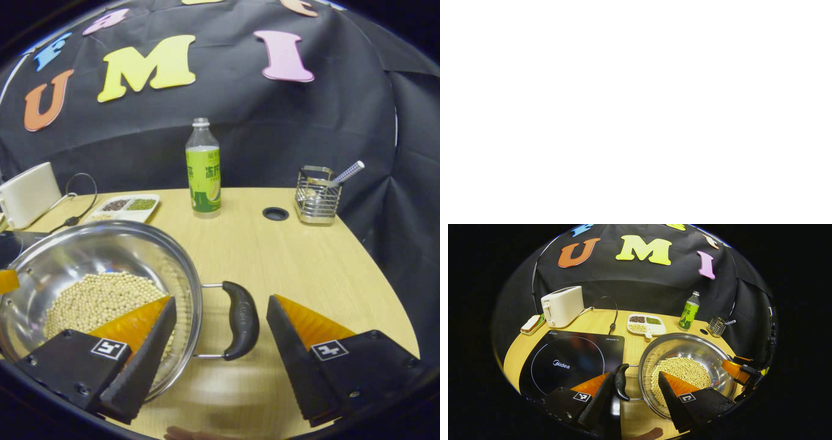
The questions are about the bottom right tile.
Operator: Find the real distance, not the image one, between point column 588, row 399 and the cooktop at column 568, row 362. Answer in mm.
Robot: About 129 millimetres
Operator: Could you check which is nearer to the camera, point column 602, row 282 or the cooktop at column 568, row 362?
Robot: The cooktop at column 568, row 362
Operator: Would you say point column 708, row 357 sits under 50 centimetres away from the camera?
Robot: Yes
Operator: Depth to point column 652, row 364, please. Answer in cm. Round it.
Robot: About 20 centimetres
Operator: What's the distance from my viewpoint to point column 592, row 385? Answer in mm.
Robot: About 95 millimetres
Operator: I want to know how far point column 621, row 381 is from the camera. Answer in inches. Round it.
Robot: About 5 inches
